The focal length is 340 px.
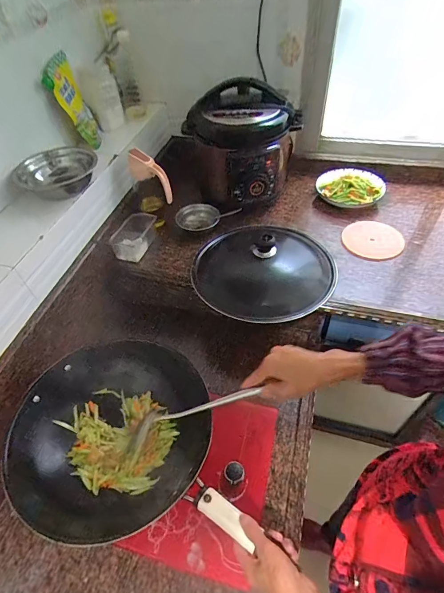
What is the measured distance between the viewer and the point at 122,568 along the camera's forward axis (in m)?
0.577

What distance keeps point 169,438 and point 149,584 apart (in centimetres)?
23.3

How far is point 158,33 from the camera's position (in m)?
1.005

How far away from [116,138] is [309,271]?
665 mm

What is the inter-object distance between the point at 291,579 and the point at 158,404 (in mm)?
384

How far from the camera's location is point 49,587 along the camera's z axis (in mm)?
558

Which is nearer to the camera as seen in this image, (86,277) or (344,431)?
(86,277)

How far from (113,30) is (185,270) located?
661 millimetres

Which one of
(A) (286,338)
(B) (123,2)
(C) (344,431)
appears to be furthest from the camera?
(C) (344,431)

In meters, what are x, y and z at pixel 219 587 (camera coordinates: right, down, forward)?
(-0.004, 0.489, 0.554)

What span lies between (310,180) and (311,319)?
457 mm

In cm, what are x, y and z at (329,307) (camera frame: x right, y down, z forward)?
(23.8, 2.6, 76.4)

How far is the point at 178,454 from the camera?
1.986ft

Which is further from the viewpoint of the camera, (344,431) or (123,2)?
(344,431)

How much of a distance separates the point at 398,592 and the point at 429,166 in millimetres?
1035

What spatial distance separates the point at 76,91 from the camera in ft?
2.933

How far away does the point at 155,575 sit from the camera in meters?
0.565

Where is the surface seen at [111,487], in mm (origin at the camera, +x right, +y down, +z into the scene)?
(-193, 333, 576)

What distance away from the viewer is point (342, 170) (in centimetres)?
103.9

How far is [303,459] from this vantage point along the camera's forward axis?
2.224 ft

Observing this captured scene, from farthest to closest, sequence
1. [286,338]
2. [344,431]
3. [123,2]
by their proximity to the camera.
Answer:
[344,431], [123,2], [286,338]

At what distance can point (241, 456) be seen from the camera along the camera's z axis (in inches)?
26.60
